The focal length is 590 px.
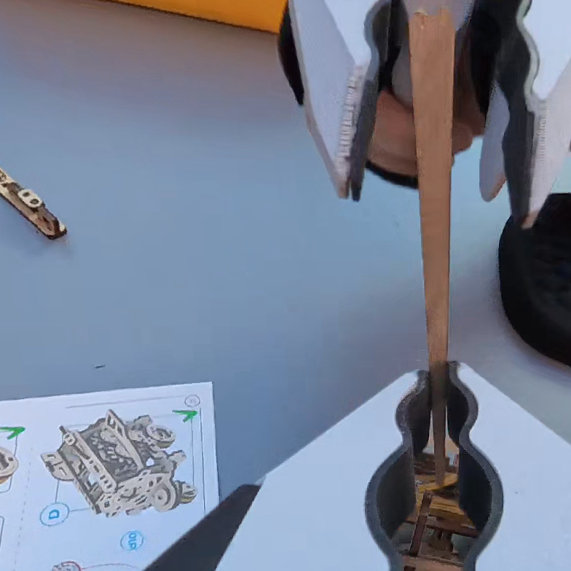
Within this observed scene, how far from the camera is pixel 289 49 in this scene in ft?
0.66

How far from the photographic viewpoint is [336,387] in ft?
0.93

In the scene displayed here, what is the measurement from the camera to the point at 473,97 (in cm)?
21.5

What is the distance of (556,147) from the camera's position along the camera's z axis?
133 mm
